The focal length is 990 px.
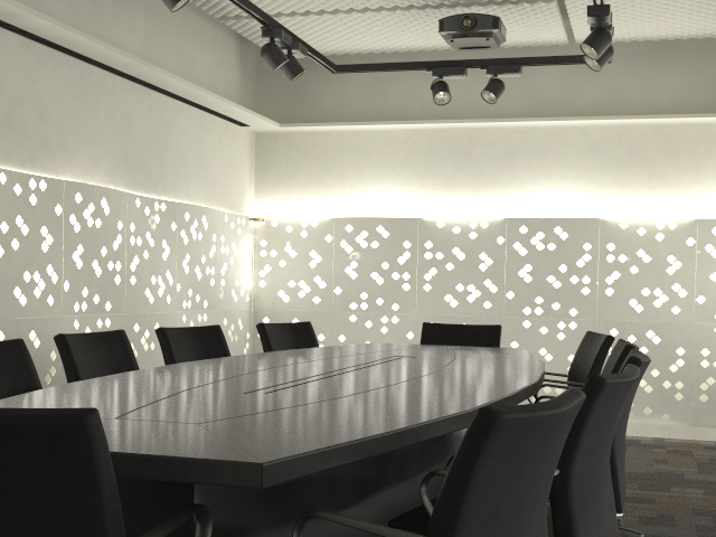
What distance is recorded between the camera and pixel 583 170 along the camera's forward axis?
6.56 metres

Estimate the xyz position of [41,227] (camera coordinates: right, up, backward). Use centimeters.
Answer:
(-146, 19, -460)

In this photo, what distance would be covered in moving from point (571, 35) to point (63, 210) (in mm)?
3585

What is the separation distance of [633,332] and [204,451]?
509 centimetres

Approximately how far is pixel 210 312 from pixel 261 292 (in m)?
0.69

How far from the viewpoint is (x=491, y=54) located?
6.75 meters

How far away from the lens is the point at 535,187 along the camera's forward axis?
21.8 feet

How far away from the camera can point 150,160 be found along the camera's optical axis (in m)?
5.71

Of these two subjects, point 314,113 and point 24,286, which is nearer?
point 24,286

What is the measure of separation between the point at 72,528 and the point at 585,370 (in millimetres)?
3266

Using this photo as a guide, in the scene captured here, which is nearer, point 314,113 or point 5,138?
point 5,138

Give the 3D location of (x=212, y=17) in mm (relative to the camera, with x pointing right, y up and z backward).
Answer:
(-939, 1611, -6487)

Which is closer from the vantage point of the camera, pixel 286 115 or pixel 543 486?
pixel 543 486

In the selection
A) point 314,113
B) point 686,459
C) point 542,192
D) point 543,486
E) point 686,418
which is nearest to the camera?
point 543,486

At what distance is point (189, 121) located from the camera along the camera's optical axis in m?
6.19

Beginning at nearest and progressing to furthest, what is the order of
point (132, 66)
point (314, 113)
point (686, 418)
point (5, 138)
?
point (5, 138) < point (132, 66) < point (686, 418) < point (314, 113)

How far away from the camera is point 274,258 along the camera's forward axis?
6998mm

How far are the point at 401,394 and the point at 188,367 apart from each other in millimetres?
943

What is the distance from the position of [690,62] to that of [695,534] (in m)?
3.58

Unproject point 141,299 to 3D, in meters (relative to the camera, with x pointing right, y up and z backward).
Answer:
(-1.19, -0.17, -5.47)

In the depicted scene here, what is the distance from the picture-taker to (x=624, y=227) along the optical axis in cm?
648

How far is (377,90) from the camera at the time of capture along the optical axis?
6.97m

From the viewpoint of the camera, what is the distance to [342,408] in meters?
2.22
